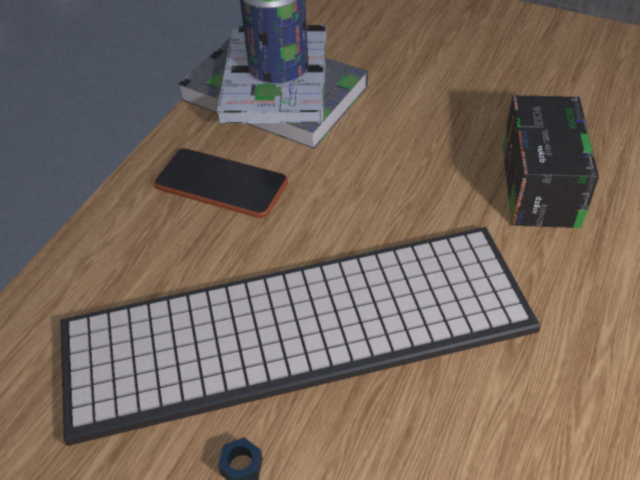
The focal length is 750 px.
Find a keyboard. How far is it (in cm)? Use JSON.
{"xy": [285, 332], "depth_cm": 68.8}
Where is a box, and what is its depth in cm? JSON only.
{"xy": [548, 162], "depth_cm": 74.2}
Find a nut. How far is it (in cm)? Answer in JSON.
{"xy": [237, 451], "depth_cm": 62.1}
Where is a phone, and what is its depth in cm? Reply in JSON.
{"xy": [222, 182], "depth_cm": 83.5}
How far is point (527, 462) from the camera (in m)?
0.615
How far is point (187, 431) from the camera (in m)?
0.644
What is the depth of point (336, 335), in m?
0.684
